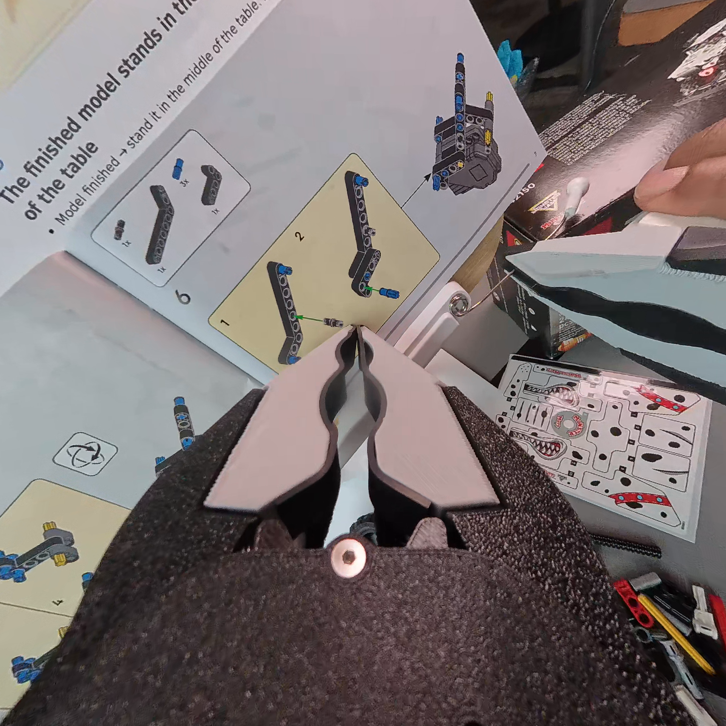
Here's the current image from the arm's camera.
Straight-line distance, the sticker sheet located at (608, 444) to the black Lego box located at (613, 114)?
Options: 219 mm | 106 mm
219 mm
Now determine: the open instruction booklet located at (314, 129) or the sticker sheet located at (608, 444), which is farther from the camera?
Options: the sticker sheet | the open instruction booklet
the sticker sheet
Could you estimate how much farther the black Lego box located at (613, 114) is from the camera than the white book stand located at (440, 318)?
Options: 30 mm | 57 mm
30 mm
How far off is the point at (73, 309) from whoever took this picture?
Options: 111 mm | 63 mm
111 mm
